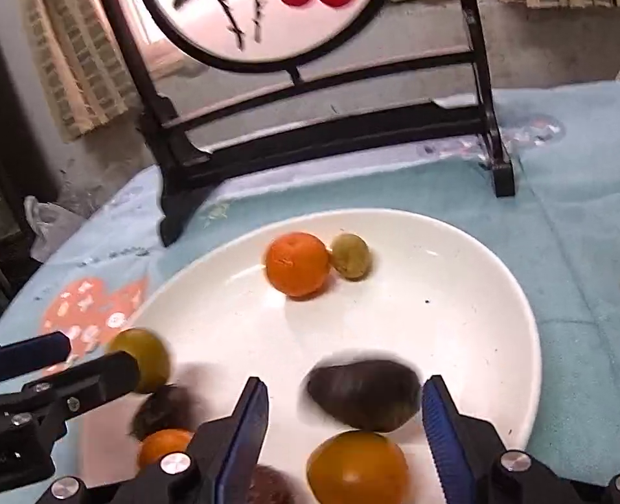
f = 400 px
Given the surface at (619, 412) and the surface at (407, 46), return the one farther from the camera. The surface at (407, 46)
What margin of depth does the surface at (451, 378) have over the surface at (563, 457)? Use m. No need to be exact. 0.05 m
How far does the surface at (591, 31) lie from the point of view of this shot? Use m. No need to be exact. 0.65 m
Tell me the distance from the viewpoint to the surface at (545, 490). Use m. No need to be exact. 0.06 m
